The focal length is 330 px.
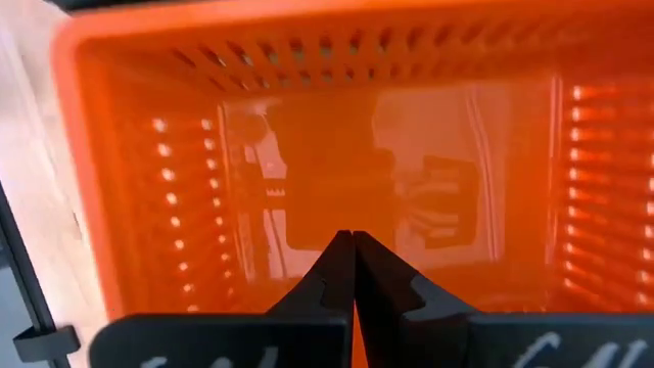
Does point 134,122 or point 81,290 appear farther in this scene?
point 81,290

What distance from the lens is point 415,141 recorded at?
244 millimetres

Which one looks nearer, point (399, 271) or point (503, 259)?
point (399, 271)

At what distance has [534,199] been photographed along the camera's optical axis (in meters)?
0.252

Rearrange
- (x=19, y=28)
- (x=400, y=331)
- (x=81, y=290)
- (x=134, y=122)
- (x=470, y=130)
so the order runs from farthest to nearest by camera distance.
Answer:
(x=81, y=290) > (x=19, y=28) > (x=470, y=130) > (x=134, y=122) > (x=400, y=331)

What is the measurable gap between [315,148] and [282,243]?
0.079 meters

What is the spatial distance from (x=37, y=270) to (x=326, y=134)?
303 mm

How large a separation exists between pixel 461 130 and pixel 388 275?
19.7 centimetres

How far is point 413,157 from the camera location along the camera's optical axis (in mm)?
246

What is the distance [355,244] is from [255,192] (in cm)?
16.7

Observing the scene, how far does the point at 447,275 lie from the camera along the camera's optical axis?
0.262 metres

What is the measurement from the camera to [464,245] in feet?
0.849

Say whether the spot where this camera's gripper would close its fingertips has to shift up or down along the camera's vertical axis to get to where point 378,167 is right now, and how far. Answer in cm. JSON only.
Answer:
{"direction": "up", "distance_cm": 3.2}

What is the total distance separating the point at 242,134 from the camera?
241mm

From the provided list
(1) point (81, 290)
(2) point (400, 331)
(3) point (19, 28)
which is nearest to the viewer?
(2) point (400, 331)

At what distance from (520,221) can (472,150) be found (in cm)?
6.8

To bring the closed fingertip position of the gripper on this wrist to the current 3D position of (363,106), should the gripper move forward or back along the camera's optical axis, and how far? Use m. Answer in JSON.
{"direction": "forward", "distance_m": 0.129}

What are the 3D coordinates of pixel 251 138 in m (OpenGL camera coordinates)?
(-0.052, 0.034, -0.242)

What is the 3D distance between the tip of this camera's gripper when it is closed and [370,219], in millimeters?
148

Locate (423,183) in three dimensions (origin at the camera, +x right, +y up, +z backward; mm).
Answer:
(74, 2, -250)

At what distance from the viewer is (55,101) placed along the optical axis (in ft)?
0.938

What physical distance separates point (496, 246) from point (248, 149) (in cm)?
20.3

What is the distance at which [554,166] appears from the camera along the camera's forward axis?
0.246 m

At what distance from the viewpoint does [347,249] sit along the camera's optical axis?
9.1 centimetres

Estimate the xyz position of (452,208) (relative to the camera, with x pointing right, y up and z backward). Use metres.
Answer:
(0.097, -0.017, -0.253)

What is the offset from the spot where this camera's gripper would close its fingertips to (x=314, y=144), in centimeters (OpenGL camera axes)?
(-1.8, 4.8, -13.5)

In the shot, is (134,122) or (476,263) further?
(476,263)
